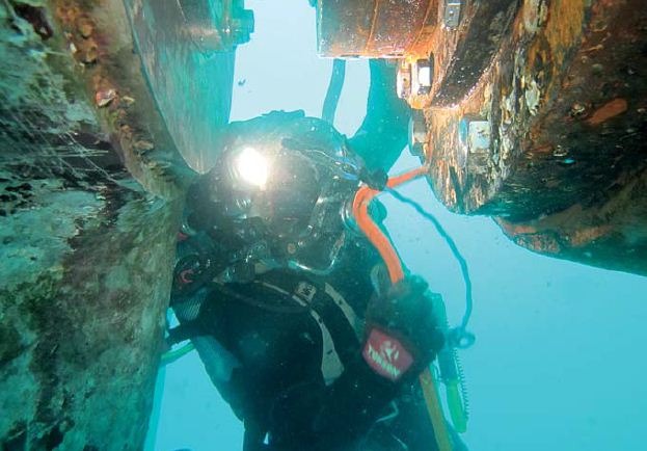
Input: How wide should I open the fingers to get around the red patch on glove at (386, 355)?
A: 48cm
B: 9cm
C: 16cm
D: 27cm
Output: B: 9cm
Input: the diving helmet at (284, 190) how wide
A: 14cm
B: 45cm
C: 31cm
D: 21cm
Output: C: 31cm
Input: Give me the width of the black glove at (401, 330), please.
A: 14cm
B: 27cm
Output: A: 14cm
Input: Now determine: the black glove at (401, 330) or the orange hose at (375, 230), which is farther from the camera?
A: the orange hose
B: the black glove
Output: A: the orange hose
